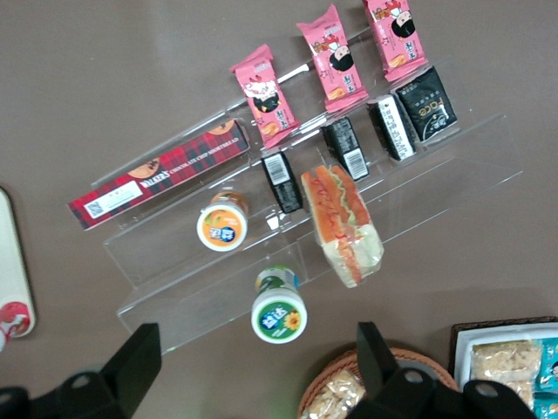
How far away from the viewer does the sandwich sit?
298 mm.
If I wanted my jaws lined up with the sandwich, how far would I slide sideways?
Right by 66 mm.
